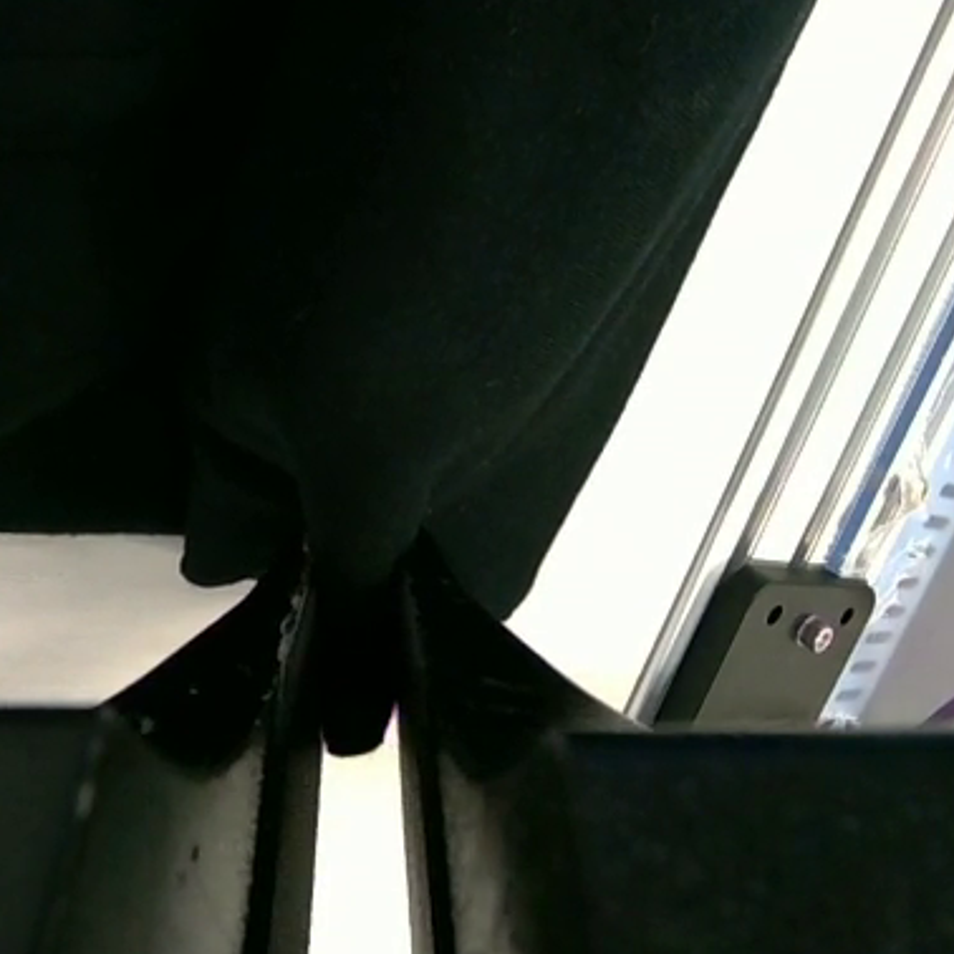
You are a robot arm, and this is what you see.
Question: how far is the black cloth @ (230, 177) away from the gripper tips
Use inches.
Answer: 2.2 in

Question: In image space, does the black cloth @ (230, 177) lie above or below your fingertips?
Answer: above

